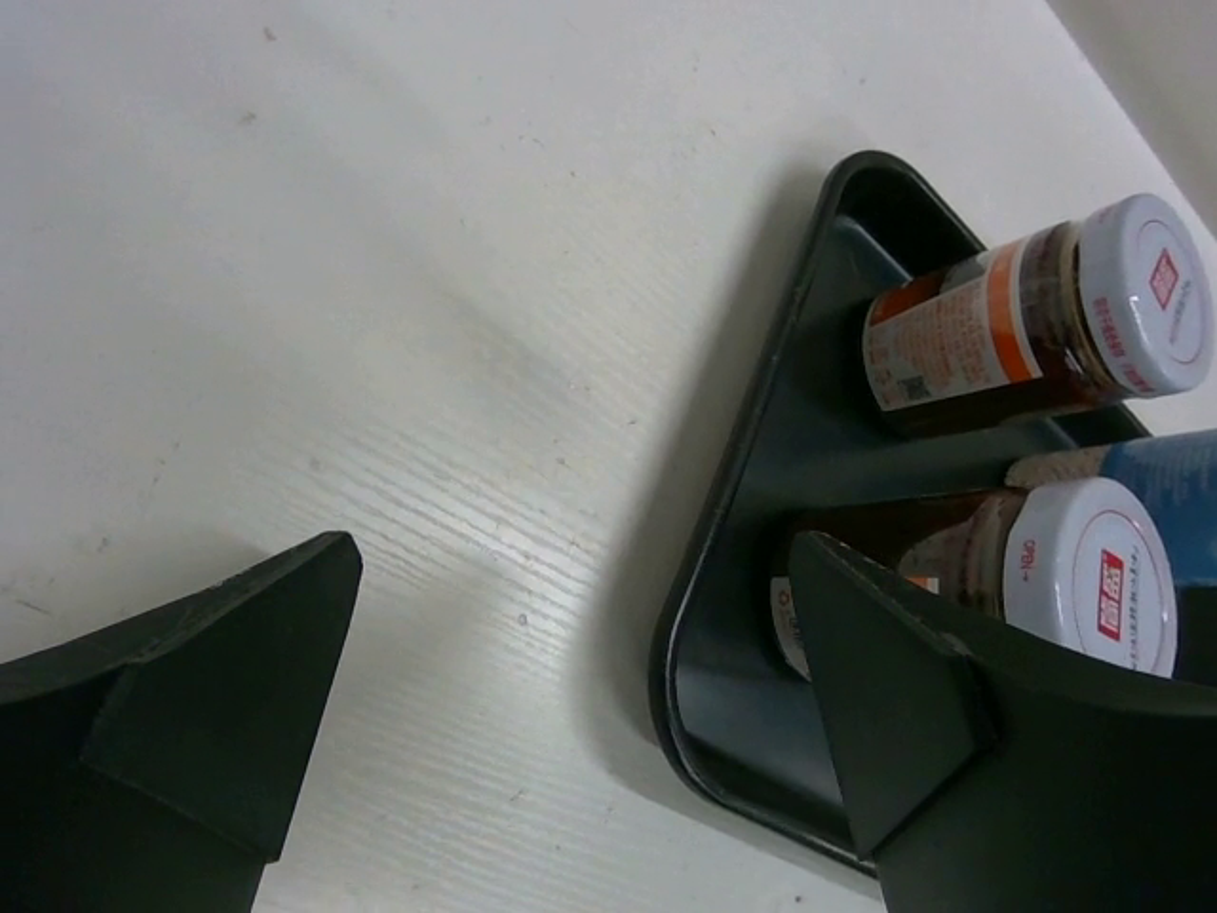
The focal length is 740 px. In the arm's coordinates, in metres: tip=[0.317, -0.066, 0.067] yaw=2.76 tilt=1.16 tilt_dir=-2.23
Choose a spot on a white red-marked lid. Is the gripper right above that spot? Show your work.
White red-marked lid: at (1147, 303)
Spot straight below the gripper: (464, 565)
Offset right in the picture ≈ 0.161 m
Offset up in the picture ≈ 0.073 m
Picture right, in the arm's axes = (cos(yaw), sin(yaw)) = (cos(2.76), sin(2.76)) = (-0.928, 0.372)
Picture up, in the arm's axes = (-sin(yaw), cos(yaw)) = (-0.372, -0.928)
Move = offset right × picture right + offset up × picture up = 0.161 × (-0.928, 0.372) + 0.073 × (-0.372, -0.928) = (-0.177, -0.008) m
Goal = tip + move = (0.317, -0.066) + (-0.177, -0.008) = (0.140, -0.074) m
Distance to move = √((-0.177)² + (-0.008)²) = 0.177 m
Lined up (within 0.02 m)? 0.177 ≥ 0.02, so no
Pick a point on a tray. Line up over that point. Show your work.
Tray: at (736, 721)
Spot straight below the gripper: (464, 565)
Offset right in the picture ≈ 0.093 m
Offset up in the picture ≈ -0.046 m
Picture right, in the arm's axes = (cos(yaw), sin(yaw)) = (cos(2.76), sin(2.76)) = (-0.928, 0.372)
Picture up, in the arm's axes = (-sin(yaw), cos(yaw)) = (-0.372, -0.928)
Move = offset right × picture right + offset up × picture up = 0.093 × (-0.928, 0.372) + (-0.046) × (-0.372, -0.928) = (-0.069, 0.077) m
Goal = tip + move = (0.317, -0.066) + (-0.069, 0.077) = (0.248, 0.011) m
Distance to move = √((-0.069)² + 0.077²) = 0.103 m
Lined up to begin with (within 0.02 m)? 0.103 ≥ 0.02, so no
